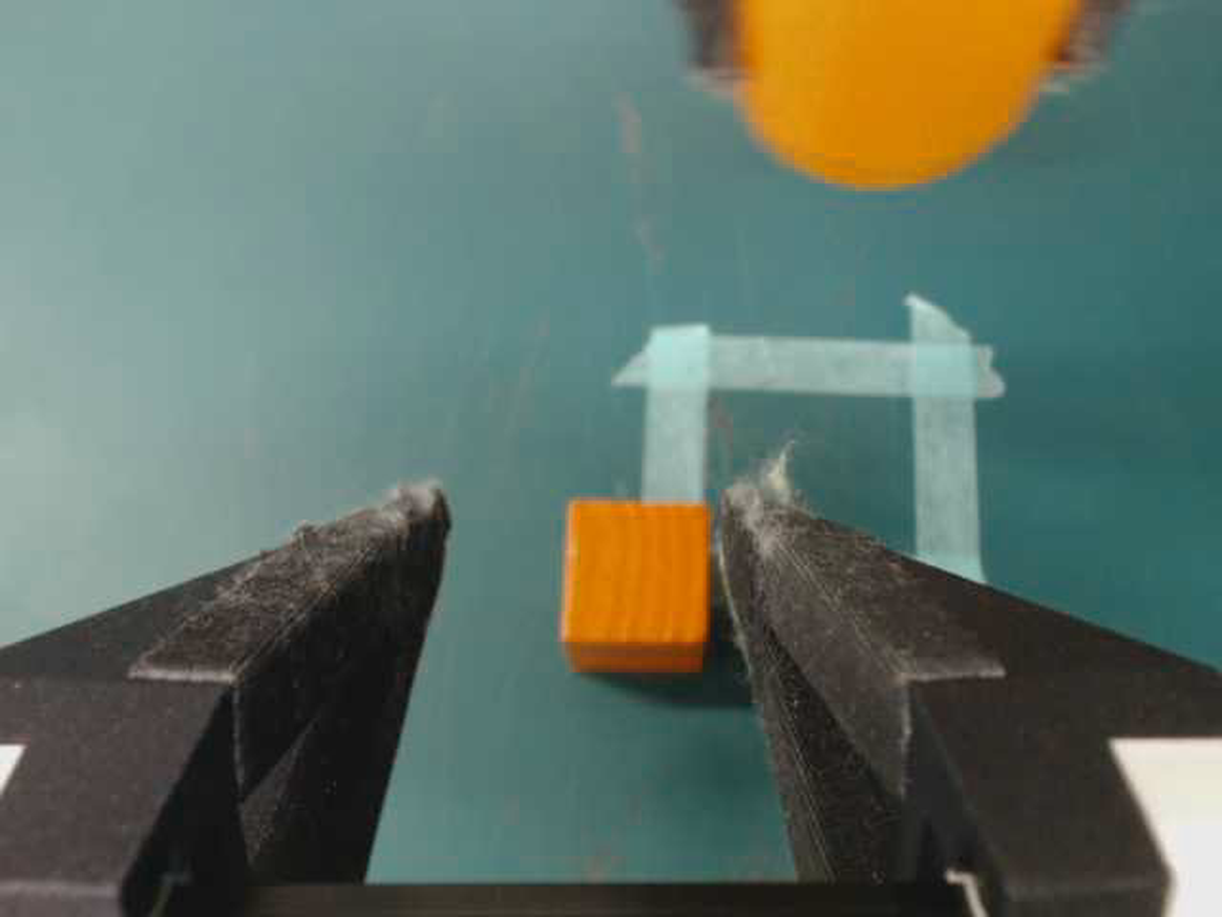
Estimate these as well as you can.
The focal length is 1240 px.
1. I'd like to know the width of the small orange block @ x=634, y=616. In inches, please. Roughly is fine.
~1 inch
2. How far back from the lens is the small orange block @ x=634, y=616 in inches? Roughly is fine.
~8 inches
